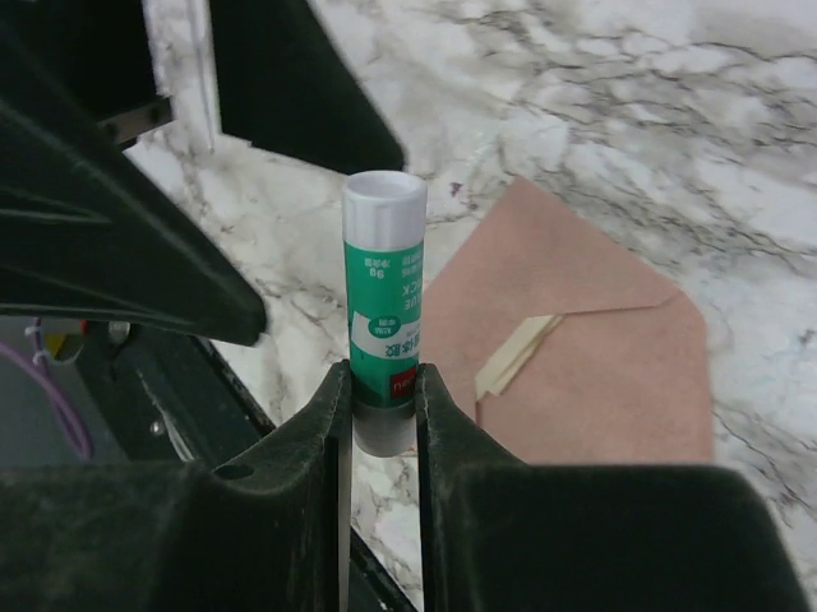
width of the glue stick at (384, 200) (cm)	1.8
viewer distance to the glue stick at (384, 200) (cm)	10.4
